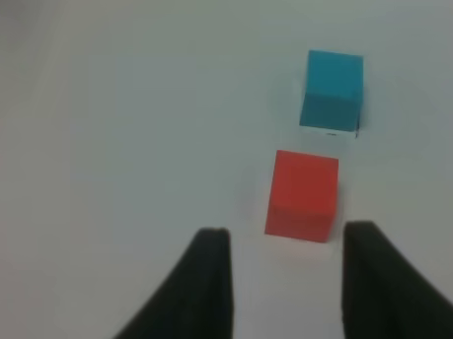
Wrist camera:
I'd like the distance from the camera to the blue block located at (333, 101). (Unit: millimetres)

approx. 401 mm

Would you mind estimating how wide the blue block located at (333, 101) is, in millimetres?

approx. 39 mm

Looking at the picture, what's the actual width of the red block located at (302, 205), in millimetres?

approx. 38 mm

